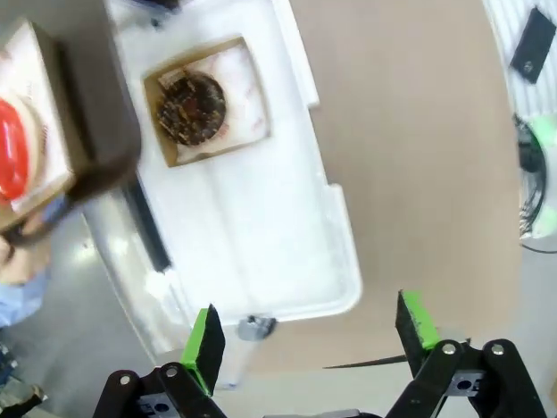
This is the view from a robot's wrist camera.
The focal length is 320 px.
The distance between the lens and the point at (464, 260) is 401 mm.
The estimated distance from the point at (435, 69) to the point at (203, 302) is 462 mm.
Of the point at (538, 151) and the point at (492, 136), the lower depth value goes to the point at (492, 136).
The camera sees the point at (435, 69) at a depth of 335 mm.
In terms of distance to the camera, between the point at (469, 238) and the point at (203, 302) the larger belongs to the point at (203, 302).
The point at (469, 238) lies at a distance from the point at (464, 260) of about 34 mm.
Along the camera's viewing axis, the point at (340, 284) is 423 mm out.
